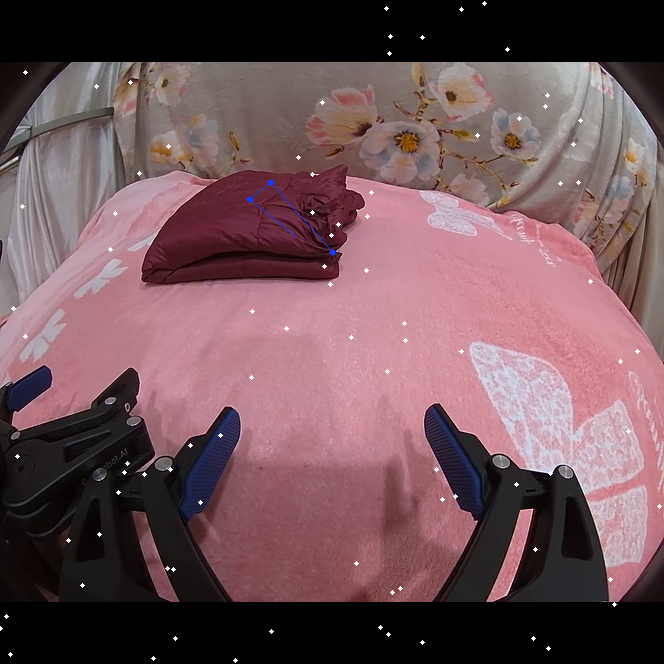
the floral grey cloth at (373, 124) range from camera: 47.2 cm.
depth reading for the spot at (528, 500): 5.2 cm.
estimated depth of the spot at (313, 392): 16.4 cm.
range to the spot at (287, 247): 23.8 cm.
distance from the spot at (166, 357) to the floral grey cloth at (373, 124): 67.2 cm.
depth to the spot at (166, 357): 17.9 cm.
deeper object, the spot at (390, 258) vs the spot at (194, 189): The spot at (194, 189).
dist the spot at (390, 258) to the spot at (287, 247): 14.2 cm.
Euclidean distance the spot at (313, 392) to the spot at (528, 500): 13.6 cm.
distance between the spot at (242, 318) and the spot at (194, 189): 64.3 cm.
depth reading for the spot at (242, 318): 21.6 cm.
